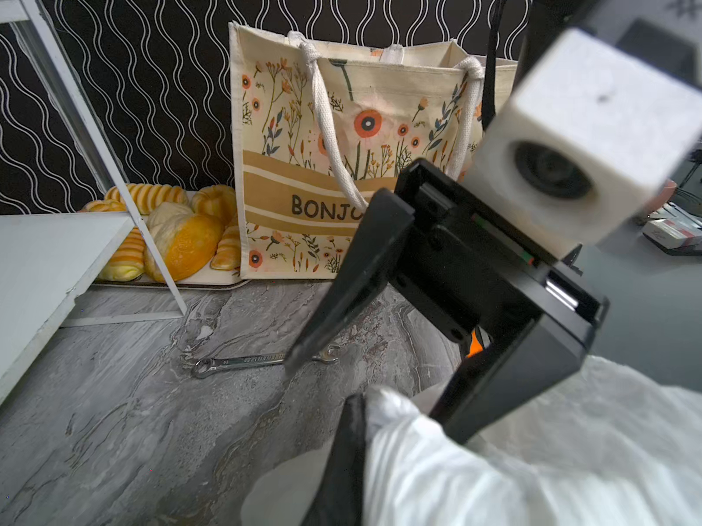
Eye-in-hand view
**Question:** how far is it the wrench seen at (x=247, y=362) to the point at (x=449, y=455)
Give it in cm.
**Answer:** 35.7cm.

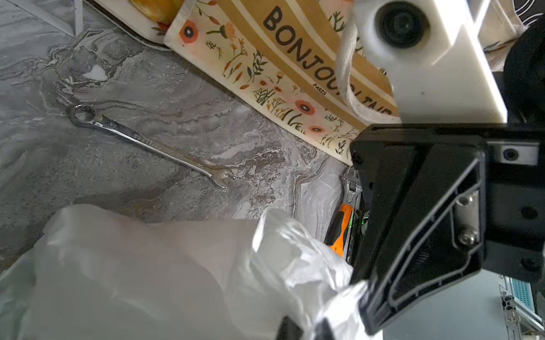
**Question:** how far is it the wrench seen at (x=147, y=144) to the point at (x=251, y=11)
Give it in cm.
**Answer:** 18.3cm.

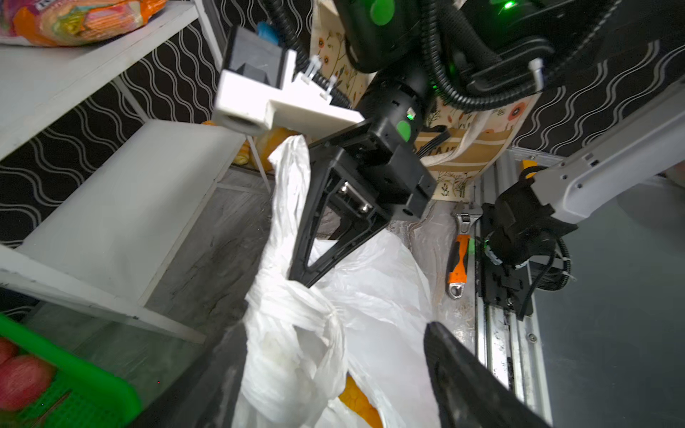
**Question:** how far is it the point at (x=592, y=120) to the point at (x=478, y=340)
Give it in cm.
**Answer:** 50.3cm.

